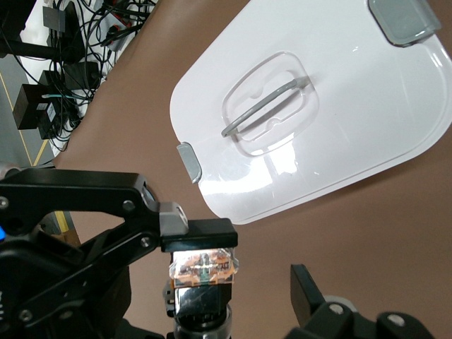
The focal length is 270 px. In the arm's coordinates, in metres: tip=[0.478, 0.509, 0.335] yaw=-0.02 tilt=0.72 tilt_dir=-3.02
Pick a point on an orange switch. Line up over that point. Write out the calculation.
Orange switch: at (203, 268)
Going straight down, the gripper lands at: (362, 174)
Offset right in the picture ≈ -0.026 m
Offset up in the picture ≈ -0.019 m
Picture right, in the arm's axes = (cos(yaw), sin(yaw)) = (cos(-0.02), sin(-0.02)) = (1.000, -0.020)
Picture up, in the arm's axes = (-sin(yaw), cos(yaw)) = (0.020, 1.000)
Move = offset right × picture right + offset up × picture up = -0.026 × (1.000, -0.020) + (-0.019) × (0.020, 1.000) = (-0.026, -0.018) m
New position = tip + move = (0.478, 0.509) + (-0.026, -0.018) = (0.452, 0.491) m
Length of the move = √((-0.026)² + (-0.018)²) = 0.032 m
Lined up before moving (within 0.02 m)? 0.032 ≥ 0.02, so no
